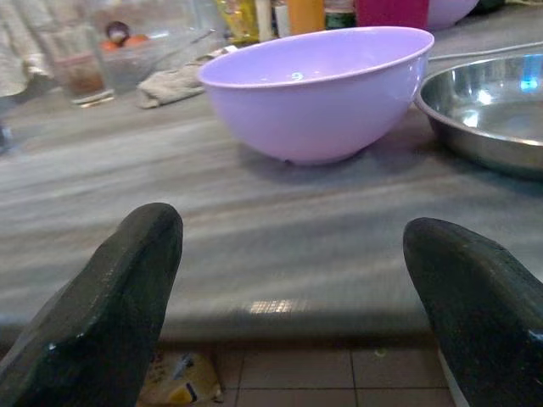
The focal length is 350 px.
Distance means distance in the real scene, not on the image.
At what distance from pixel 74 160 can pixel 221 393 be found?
2.449 ft

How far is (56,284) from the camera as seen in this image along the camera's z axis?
0.164 m

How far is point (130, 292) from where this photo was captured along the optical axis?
0.214 ft

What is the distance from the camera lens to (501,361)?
0.205ft

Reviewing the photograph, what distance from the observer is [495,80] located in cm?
23.2

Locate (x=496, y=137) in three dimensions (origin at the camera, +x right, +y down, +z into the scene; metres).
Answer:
(0.104, -0.031, 0.161)

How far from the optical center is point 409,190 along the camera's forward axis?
181 mm

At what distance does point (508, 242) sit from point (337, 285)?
0.073 metres

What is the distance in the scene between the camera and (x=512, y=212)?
6.05 inches

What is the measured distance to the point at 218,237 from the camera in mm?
173

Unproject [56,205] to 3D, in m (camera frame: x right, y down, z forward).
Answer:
(-0.148, 0.001, 0.230)

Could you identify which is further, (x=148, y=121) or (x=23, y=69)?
(x=23, y=69)

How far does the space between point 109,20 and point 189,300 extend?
600 mm

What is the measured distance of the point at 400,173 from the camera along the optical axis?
19.5cm

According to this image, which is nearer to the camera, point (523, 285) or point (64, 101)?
point (523, 285)

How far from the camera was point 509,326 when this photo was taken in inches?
2.38

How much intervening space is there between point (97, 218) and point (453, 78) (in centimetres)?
24.6

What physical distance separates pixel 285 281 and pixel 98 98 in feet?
1.454

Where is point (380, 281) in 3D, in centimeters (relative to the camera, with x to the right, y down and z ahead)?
(4.1, 3.1, 13.5)

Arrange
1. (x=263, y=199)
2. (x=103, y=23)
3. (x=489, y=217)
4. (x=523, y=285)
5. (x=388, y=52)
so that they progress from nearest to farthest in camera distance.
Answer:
1. (x=523, y=285)
2. (x=489, y=217)
3. (x=263, y=199)
4. (x=388, y=52)
5. (x=103, y=23)

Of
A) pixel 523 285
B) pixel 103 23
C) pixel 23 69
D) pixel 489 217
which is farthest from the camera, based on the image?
pixel 23 69

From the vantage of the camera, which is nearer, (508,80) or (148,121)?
(508,80)

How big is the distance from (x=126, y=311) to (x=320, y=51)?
0.246 m
